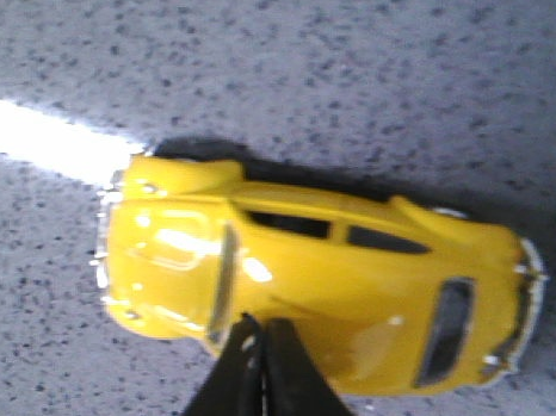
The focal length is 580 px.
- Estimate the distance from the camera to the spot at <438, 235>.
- Roughly 12.9 centimeters
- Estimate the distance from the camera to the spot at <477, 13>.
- Roughly 14.5 centimeters
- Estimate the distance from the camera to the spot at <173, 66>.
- Roughly 15.7 centimeters
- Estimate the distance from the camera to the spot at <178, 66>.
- Roughly 15.7 centimeters
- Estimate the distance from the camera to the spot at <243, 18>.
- Roughly 15.2 centimeters
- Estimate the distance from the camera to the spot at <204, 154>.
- Roughly 16.1 centimeters
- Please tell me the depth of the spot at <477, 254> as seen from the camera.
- Roughly 12.9 centimeters
